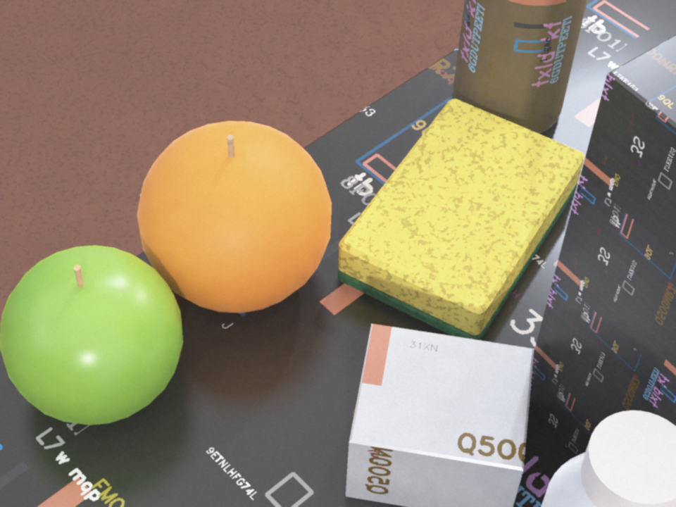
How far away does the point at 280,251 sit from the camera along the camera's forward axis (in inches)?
18.77

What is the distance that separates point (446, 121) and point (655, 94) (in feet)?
0.696

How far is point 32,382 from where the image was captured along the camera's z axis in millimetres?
450

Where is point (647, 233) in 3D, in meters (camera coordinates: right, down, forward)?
(0.094, -0.006, 0.379)

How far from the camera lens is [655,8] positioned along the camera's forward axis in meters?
0.650

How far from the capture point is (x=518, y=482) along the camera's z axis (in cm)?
43.9

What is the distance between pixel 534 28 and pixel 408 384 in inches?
6.83

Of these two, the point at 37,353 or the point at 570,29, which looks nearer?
the point at 37,353

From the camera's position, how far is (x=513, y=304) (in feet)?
1.733

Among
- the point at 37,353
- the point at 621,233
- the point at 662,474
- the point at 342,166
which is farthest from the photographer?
the point at 342,166

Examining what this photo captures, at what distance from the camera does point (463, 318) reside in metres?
0.503

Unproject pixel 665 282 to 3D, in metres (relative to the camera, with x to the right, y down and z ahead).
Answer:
(0.101, 0.009, 0.383)

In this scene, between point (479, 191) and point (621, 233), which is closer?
point (621, 233)

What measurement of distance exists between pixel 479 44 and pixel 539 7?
1.49 inches

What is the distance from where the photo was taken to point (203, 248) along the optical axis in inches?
18.58

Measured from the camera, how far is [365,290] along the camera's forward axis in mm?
527

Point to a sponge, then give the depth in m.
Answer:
(460, 220), 0.524 m

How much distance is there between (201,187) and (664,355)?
182 millimetres
